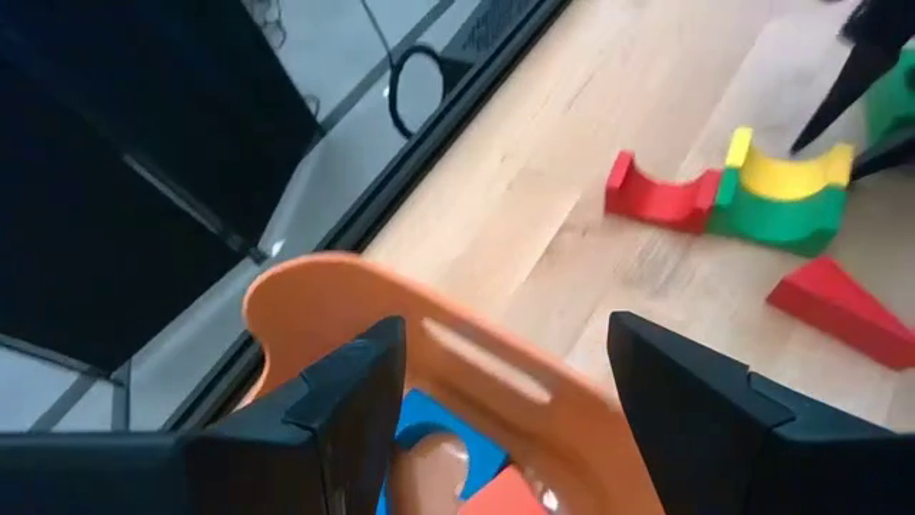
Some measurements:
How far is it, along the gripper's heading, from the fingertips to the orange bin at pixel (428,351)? 93 mm.
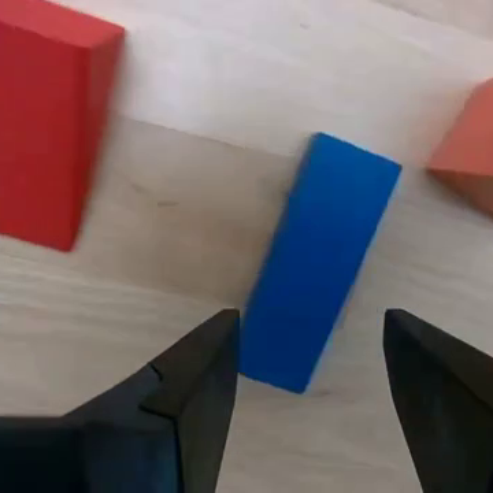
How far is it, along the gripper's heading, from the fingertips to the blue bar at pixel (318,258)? 17 mm.
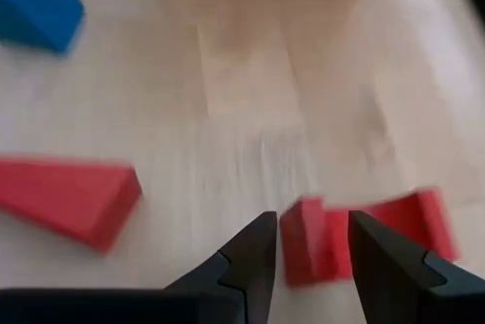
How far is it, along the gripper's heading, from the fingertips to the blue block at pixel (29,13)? 38 mm.
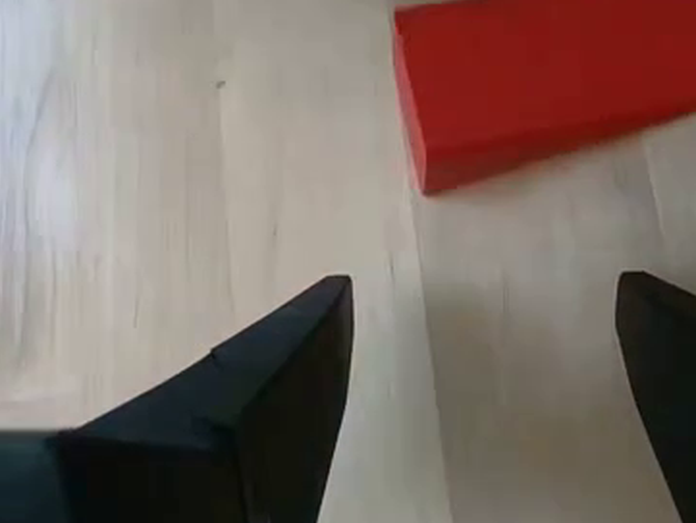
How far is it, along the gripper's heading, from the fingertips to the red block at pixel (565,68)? 17 mm.
